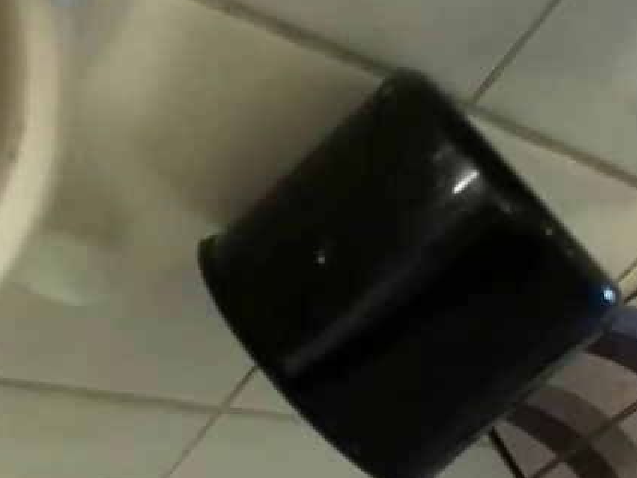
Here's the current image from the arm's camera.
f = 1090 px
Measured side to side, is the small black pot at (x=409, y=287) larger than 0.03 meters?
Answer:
Yes
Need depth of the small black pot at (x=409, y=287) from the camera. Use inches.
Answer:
About 8.2 inches
